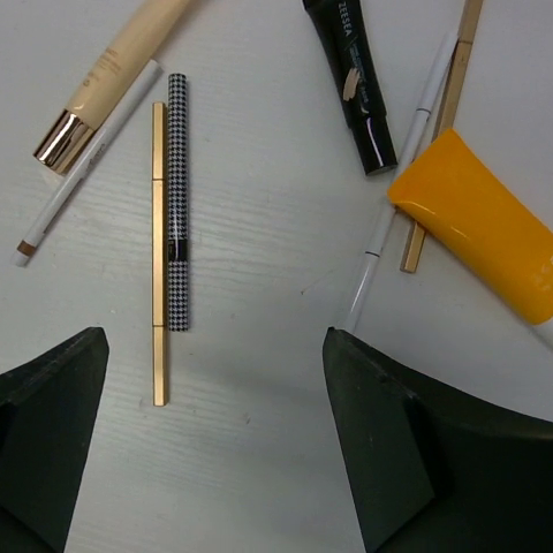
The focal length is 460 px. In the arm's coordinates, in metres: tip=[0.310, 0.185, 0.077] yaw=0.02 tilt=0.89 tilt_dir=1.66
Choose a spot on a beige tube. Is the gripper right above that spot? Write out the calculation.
Beige tube: pixel (120, 63)
Where the gripper would land: (229, 322)
Error right in the picture ≈ -0.050 m
Error up in the picture ≈ 0.126 m
Picture right, in the arm's axes = (cos(yaw), sin(yaw)) = (cos(0.02), sin(0.02)) = (1.000, 0.020)
Picture up, in the arm's axes = (-sin(yaw), cos(yaw)) = (-0.020, 1.000)
Move = error right × picture right + error up × picture up = -0.050 × (1.000, 0.020) + 0.126 × (-0.020, 1.000) = (-0.053, 0.125) m
New position = tip + move = (0.310, 0.185) + (-0.053, 0.125) = (0.257, 0.310) m
Distance to move = √((-0.053)² + 0.125²) = 0.136 m
Lined up (within 0.02 m)? 0.136 ≥ 0.02, so no
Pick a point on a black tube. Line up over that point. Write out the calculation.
Black tube: pixel (338, 17)
Where the gripper would land: (229, 322)
Error right in the picture ≈ 0.053 m
Error up in the picture ≈ 0.143 m
Picture right, in the arm's axes = (cos(yaw), sin(yaw)) = (cos(0.02), sin(0.02)) = (1.000, 0.020)
Picture up, in the arm's axes = (-sin(yaw), cos(yaw)) = (-0.020, 1.000)
Move = error right × picture right + error up × picture up = 0.053 × (1.000, 0.020) + 0.143 × (-0.020, 1.000) = (0.050, 0.144) m
New position = tip + move = (0.310, 0.185) + (0.050, 0.144) = (0.360, 0.329) m
Distance to move = √(0.050² + 0.144²) = 0.152 m
Lined up before the move (within 0.02 m)? 0.152 ≥ 0.02, so no
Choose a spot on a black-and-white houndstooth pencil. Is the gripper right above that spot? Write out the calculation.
Black-and-white houndstooth pencil: pixel (179, 293)
Where the gripper would land: (229, 322)
Error right in the picture ≈ -0.025 m
Error up in the picture ≈ 0.014 m
Picture right, in the arm's axes = (cos(yaw), sin(yaw)) = (cos(0.02), sin(0.02)) = (1.000, 0.020)
Picture up, in the arm's axes = (-sin(yaw), cos(yaw)) = (-0.020, 1.000)
Move = error right × picture right + error up × picture up = -0.025 × (1.000, 0.020) + 0.014 × (-0.020, 1.000) = (-0.025, 0.013) m
New position = tip + move = (0.310, 0.185) + (-0.025, 0.013) = (0.285, 0.198) m
Distance to move = √((-0.025)² + 0.013²) = 0.028 m
Lined up (within 0.02 m)? 0.028 ≥ 0.02, so no
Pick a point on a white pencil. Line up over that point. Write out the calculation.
White pencil: pixel (143, 83)
Where the gripper would land: (229, 322)
Error right in the picture ≈ -0.043 m
Error up in the picture ≈ 0.121 m
Picture right, in the arm's axes = (cos(yaw), sin(yaw)) = (cos(0.02), sin(0.02)) = (1.000, 0.020)
Picture up, in the arm's axes = (-sin(yaw), cos(yaw)) = (-0.020, 1.000)
Move = error right × picture right + error up × picture up = -0.043 × (1.000, 0.020) + 0.121 × (-0.020, 1.000) = (-0.045, 0.120) m
New position = tip + move = (0.310, 0.185) + (-0.045, 0.120) = (0.265, 0.305) m
Distance to move = √((-0.045)² + 0.120²) = 0.128 m
Lined up before the move (within 0.02 m)? 0.128 ≥ 0.02, so no
